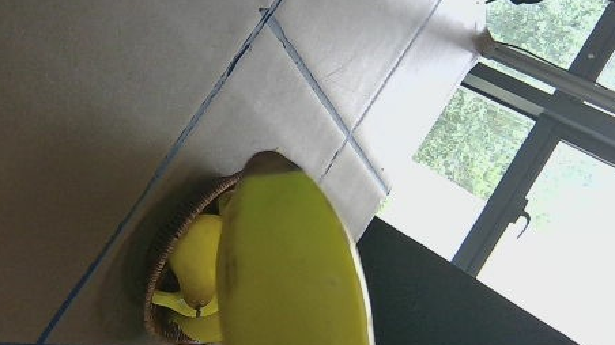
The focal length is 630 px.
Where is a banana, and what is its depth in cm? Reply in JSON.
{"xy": [291, 289], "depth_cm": 13.5}
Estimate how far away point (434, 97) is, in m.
1.281
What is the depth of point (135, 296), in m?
0.706
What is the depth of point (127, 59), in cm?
51.4
